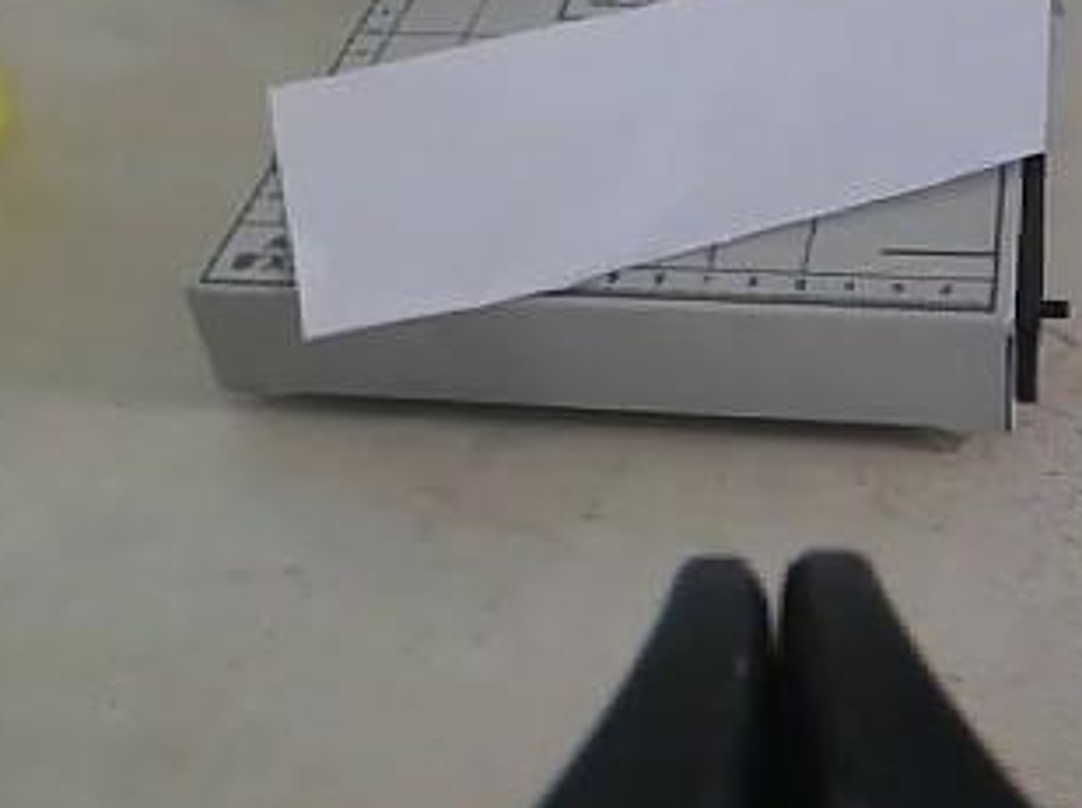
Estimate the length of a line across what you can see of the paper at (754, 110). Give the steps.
True size ~ 18.1 cm
Edge pixels: (288, 218), (1049, 43)
Size in the image = sqrt((1049 - 288)**2 + (218 - 43)**2) = 781 px
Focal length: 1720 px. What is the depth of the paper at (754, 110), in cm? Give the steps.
Depth = focal length * true size / size in the image = 1720 * 18.1 / 781 = 39.9 cm
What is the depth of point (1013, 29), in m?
0.420
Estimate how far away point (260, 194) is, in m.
0.397
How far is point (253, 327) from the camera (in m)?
0.375
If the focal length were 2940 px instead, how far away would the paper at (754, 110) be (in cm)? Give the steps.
Depth = focal length * true size / size in the image = 2940 * 18.1 / 781 = 68.1 cm
